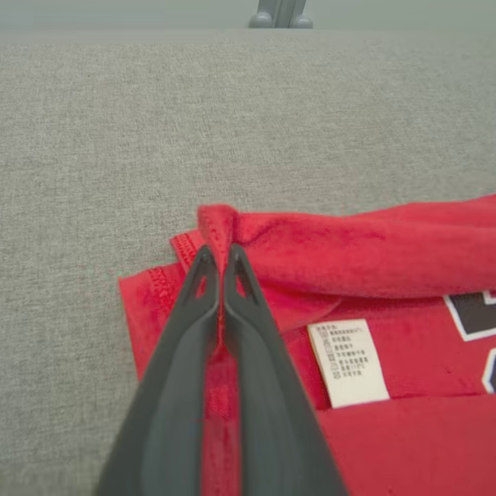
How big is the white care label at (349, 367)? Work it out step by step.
Real size ≈ 3.2 cm
Edges: (336, 321), (359, 403)
Size in the image = √((359 − 336)² + (403 − 321)²) = 85 px
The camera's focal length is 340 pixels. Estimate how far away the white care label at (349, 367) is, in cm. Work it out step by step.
Distance from the camera = focal length × real size ÷ size in the image = 340 × 3.2 ÷ 85 = 12.8 cm
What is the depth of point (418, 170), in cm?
19.6
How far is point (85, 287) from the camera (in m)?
0.146
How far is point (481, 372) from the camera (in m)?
0.139
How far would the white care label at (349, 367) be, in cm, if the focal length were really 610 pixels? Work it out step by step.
Distance from the camera = focal length × real size ÷ size in the image = 610 × 3.2 ÷ 85 = 23.0 cm
